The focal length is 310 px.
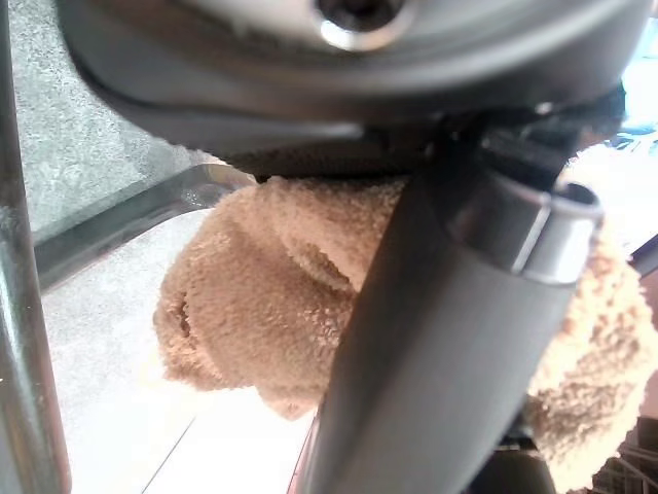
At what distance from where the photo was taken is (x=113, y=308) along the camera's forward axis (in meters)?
0.561

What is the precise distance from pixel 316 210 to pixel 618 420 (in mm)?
95

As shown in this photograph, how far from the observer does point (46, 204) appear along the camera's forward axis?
1.384 feet

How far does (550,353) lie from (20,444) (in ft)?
1.190

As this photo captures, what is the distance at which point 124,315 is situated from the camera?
585mm

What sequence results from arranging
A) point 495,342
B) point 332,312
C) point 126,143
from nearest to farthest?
point 495,342
point 332,312
point 126,143

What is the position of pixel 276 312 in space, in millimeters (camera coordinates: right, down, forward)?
(-19, 15, 88)

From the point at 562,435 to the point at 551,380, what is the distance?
0.021 meters

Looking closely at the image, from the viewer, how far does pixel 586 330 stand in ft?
0.245

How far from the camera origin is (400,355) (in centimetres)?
6.6

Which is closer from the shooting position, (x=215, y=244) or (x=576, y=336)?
(x=576, y=336)

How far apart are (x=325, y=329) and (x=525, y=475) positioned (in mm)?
67

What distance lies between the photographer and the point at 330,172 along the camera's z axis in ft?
0.244

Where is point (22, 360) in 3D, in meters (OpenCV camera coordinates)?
(-0.251, 0.079, 0.238)

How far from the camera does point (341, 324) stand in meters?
0.086

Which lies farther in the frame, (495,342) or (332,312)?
(332,312)

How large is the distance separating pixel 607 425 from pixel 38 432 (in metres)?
0.372

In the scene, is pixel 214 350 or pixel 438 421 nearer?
pixel 438 421

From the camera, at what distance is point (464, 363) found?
0.063 metres

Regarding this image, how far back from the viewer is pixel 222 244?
9.4 cm

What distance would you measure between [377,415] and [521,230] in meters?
0.049

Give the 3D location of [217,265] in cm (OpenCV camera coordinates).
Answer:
(-3.9, 0.2, 9.4)

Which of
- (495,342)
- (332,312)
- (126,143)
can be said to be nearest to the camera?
(495,342)
